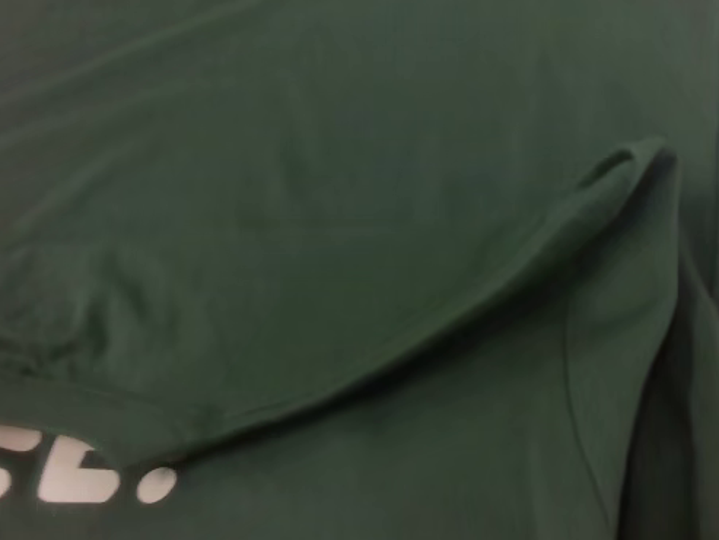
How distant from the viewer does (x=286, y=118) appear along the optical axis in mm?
417

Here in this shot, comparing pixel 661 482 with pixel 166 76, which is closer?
pixel 661 482

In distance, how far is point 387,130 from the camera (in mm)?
395

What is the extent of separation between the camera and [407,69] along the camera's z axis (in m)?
0.419

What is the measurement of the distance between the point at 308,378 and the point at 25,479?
0.349 ft

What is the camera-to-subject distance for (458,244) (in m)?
0.340

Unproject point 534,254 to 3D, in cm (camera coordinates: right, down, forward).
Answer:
(6.2, -0.5, 31.2)

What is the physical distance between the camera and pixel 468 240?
0.340 metres

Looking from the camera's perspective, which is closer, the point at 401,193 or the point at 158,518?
the point at 158,518

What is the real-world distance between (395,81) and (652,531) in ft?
0.788

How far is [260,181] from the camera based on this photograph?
0.392m

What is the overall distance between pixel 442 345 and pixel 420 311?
19 mm

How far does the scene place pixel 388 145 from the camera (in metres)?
0.388

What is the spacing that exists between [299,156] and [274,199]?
26 millimetres

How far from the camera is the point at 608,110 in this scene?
36.8 cm

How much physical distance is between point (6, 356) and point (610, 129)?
0.261m

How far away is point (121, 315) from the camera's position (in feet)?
1.180

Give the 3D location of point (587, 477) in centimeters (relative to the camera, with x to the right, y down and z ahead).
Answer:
(6.8, 6.2, 26.3)

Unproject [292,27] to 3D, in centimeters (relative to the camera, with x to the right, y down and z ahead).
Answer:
(-3.5, -12.7, 46.5)

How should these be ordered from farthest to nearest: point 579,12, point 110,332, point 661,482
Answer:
point 579,12
point 110,332
point 661,482

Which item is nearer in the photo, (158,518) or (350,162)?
(158,518)

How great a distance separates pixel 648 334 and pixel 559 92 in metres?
0.141

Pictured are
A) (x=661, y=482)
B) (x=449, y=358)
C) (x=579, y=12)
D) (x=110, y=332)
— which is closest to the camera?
(x=661, y=482)
